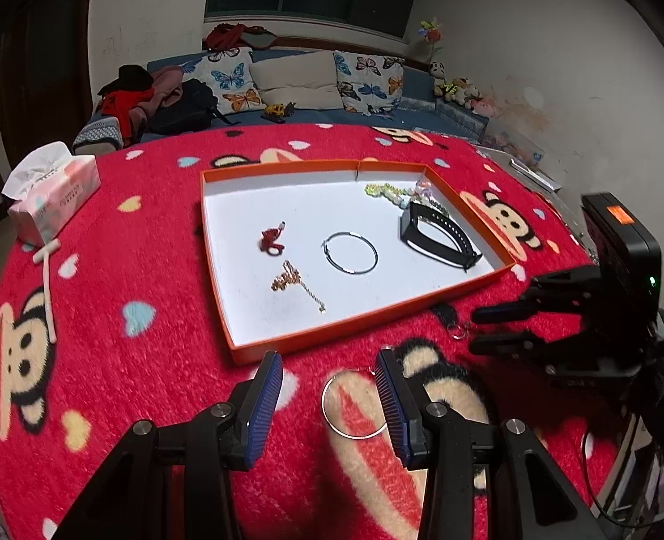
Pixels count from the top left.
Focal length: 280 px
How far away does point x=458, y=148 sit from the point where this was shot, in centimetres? 54.6 cm
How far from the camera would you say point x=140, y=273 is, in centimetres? 19.5 cm
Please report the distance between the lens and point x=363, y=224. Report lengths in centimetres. 28.1 cm
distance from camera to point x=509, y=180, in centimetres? 50.1 cm
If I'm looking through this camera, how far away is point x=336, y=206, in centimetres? 29.1 cm
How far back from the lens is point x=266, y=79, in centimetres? 135.6 cm
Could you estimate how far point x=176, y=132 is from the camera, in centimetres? 103.3 cm
